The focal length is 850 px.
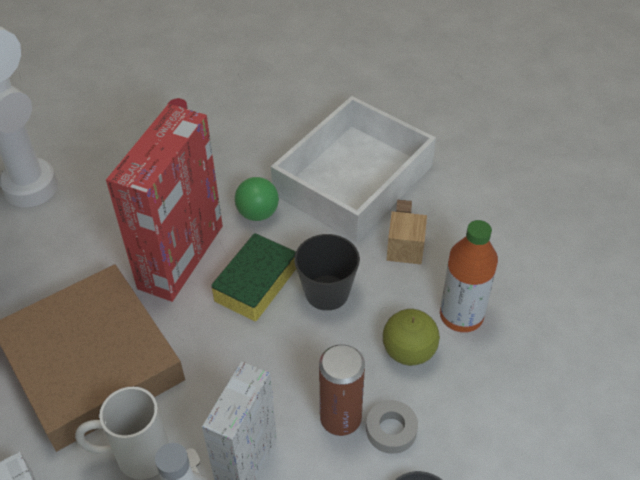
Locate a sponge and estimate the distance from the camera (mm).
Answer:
(254, 277), 1172 mm

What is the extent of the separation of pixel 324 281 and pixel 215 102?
0.436m

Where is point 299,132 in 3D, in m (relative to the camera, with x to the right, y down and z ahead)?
(-0.034, -0.180, 1.418)

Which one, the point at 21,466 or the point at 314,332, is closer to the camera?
the point at 21,466

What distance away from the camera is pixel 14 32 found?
5.259ft

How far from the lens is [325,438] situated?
1.057 m

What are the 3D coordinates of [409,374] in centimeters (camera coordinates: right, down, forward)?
(11.8, 17.7, 111.5)

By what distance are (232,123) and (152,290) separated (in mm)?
372

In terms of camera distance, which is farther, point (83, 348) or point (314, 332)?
point (314, 332)

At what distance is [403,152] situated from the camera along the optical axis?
137.9 cm

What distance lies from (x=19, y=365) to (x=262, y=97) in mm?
638

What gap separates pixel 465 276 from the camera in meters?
1.066

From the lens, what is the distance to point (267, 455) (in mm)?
1038

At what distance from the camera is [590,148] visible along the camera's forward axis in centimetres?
138.8

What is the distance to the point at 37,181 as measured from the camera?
4.265 feet

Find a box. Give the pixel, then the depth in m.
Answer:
(241,425), 0.897 m

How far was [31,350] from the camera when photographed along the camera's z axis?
1.086m

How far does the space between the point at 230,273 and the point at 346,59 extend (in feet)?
1.810

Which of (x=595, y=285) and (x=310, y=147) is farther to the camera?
(x=310, y=147)
